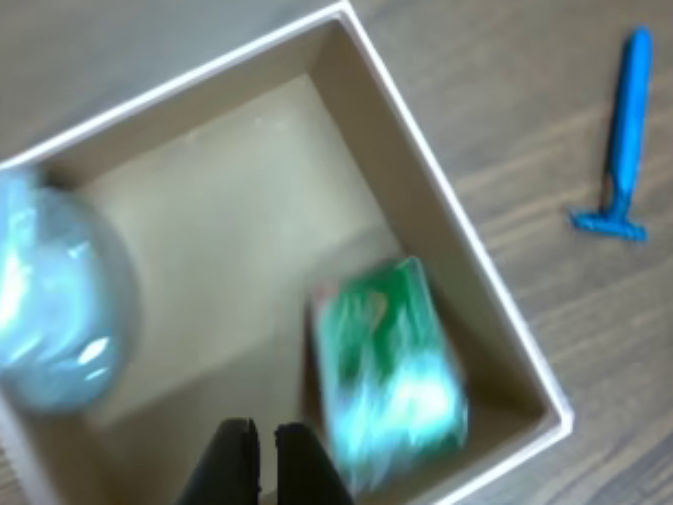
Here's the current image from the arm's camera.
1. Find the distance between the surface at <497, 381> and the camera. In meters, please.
0.335 meters
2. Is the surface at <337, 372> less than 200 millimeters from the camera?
no
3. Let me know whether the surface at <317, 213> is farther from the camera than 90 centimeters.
no
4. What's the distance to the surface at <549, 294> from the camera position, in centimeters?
39.0 centimeters
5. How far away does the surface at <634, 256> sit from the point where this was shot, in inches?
15.7 inches
